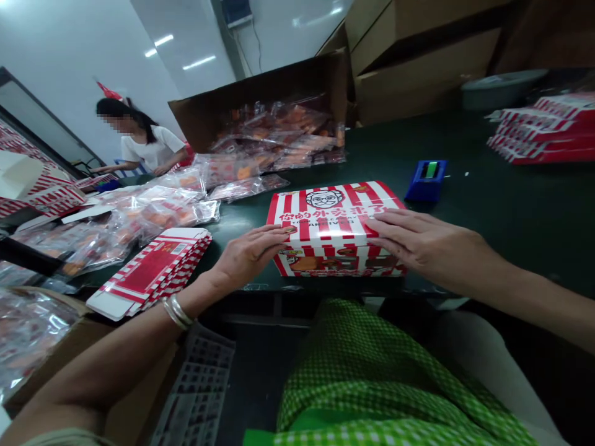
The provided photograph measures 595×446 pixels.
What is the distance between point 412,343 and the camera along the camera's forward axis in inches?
17.20

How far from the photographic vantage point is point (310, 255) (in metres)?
0.310

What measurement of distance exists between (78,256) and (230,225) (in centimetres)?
51.3

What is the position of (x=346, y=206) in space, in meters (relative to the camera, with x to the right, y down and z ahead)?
(0.075, -0.035, 0.343)

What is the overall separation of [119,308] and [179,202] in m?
0.439

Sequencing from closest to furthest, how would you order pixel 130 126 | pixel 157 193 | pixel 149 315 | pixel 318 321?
1. pixel 149 315
2. pixel 318 321
3. pixel 157 193
4. pixel 130 126

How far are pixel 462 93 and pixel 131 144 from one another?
1.883m

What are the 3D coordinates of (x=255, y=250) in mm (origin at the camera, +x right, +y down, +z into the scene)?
(-52, 45, 237)

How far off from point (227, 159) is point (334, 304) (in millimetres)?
803

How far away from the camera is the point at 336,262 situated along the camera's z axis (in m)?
0.336

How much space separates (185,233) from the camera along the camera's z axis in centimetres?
47.0

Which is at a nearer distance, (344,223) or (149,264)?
(344,223)

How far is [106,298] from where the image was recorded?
12.75 inches

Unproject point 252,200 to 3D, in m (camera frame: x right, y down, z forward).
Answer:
(-0.165, -0.113, 0.703)

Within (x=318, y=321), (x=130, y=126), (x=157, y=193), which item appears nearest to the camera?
(x=318, y=321)

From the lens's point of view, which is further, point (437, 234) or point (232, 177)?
point (232, 177)

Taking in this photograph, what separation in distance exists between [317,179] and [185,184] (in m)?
0.576

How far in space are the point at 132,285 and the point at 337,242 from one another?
1.380 ft

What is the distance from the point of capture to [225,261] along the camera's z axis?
0.770ft

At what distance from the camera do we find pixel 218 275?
23.7 centimetres

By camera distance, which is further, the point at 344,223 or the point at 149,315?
the point at 344,223

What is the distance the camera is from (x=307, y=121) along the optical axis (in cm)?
89.4

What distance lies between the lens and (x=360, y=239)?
0.929 ft
